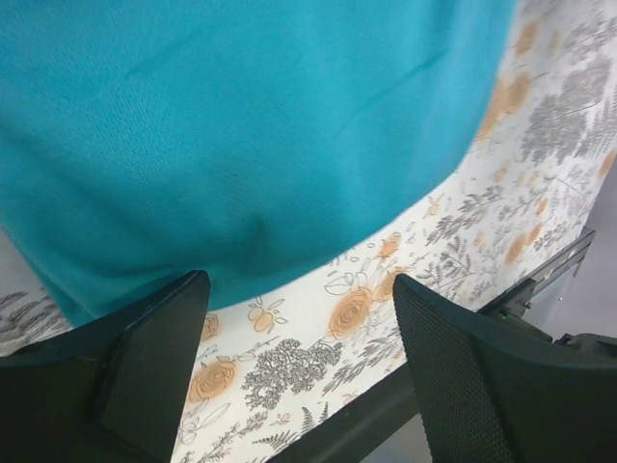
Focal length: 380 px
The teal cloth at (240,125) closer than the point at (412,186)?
yes
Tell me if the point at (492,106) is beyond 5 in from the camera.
yes
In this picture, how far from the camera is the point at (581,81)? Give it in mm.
344 mm
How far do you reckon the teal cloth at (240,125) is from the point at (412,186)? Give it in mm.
107 mm
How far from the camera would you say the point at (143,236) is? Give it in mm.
127 mm
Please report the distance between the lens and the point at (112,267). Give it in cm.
12.7 cm
